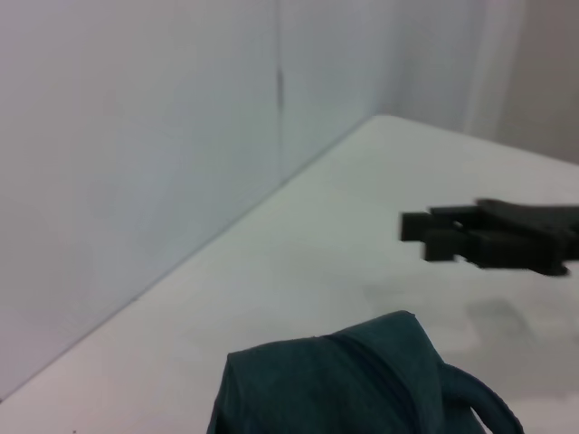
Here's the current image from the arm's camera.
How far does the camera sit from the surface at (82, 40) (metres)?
about 0.361m
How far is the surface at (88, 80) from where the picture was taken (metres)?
about 0.377m
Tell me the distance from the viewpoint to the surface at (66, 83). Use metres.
about 0.364m
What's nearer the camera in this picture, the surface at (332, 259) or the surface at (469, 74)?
the surface at (332, 259)
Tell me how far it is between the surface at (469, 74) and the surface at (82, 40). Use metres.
about 0.835m
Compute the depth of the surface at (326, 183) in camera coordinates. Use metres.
about 0.651m
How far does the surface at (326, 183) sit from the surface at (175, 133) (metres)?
about 0.233m
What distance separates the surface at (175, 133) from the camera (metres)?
about 0.468m
